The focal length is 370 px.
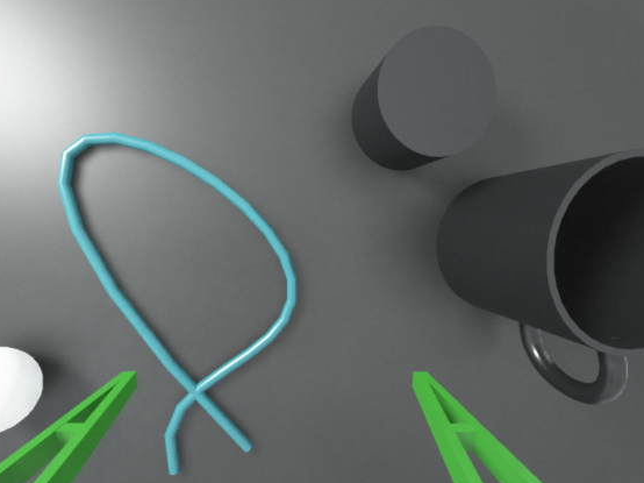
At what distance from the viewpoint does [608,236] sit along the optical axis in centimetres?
20.6

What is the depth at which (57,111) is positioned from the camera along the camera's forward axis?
7.25 inches

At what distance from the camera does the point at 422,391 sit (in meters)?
0.11

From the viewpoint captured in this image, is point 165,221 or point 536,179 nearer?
point 536,179

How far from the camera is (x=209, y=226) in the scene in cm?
20.1

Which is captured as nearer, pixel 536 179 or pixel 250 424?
pixel 536 179

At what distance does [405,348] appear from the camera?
0.23 metres

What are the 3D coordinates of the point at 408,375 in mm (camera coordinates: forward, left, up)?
(227, -54, -83)

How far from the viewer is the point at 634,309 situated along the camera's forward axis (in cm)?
18.0

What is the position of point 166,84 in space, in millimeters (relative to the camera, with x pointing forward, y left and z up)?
(194, 83, 83)

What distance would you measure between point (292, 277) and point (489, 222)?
4.12 inches

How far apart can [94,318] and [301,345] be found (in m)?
0.12

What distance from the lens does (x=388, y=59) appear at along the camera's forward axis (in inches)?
6.73

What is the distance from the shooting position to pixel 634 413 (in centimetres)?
26.1

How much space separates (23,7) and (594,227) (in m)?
0.32

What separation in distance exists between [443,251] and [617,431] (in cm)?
18.6
